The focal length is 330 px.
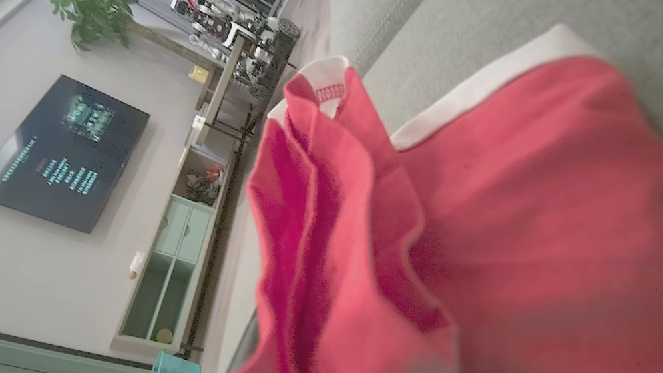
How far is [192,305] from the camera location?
1951 millimetres

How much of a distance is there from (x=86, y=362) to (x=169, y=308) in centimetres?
63.9

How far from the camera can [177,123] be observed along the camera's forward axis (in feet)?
9.904

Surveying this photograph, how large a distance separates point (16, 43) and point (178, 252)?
234.0cm

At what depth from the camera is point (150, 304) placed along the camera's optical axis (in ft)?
6.240

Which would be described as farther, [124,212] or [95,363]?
[124,212]

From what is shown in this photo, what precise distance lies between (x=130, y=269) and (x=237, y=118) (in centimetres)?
193.2

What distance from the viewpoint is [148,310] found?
6.149 feet

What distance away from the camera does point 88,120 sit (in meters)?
2.504

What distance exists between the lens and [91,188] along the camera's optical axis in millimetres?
2239

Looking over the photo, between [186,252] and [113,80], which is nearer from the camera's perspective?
[186,252]

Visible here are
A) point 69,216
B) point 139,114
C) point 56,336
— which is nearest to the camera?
point 56,336

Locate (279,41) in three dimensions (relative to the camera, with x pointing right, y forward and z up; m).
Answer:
(-0.450, 2.923, 1.214)

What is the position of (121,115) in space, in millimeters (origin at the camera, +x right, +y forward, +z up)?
(-1772, 2691, 606)

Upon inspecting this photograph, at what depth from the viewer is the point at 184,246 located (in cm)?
210.6

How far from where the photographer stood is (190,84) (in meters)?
3.346

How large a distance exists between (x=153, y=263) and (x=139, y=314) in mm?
334

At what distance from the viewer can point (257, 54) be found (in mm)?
2967

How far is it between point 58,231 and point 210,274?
1.081 meters

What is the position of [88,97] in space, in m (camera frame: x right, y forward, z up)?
(-2.000, 2.607, 0.744)

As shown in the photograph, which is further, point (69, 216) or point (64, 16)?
point (64, 16)

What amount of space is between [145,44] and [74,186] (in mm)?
1801

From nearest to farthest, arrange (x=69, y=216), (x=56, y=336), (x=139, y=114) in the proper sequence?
(x=56, y=336), (x=69, y=216), (x=139, y=114)
